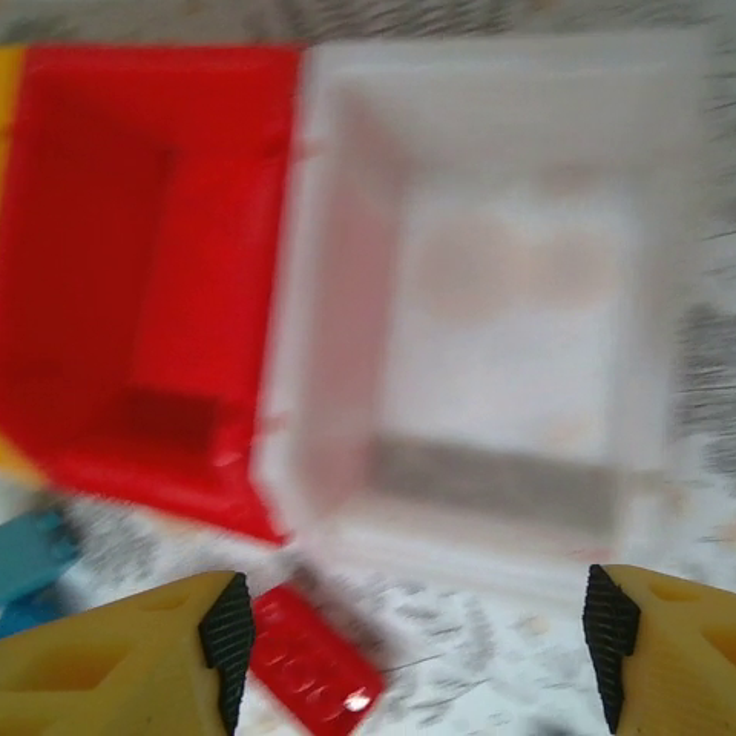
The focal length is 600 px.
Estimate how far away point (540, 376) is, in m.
0.242
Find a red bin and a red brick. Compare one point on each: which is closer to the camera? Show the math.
Red bin: at (146, 261), depth ≈ 29.3 cm
Red brick: at (307, 660), depth ≈ 24.5 cm
Depths: 24.5 < 29.3
Closer to the camera: red brick
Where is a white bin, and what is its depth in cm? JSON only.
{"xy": [514, 307], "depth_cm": 24.7}
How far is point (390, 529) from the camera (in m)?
0.216
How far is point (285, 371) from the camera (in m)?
0.190
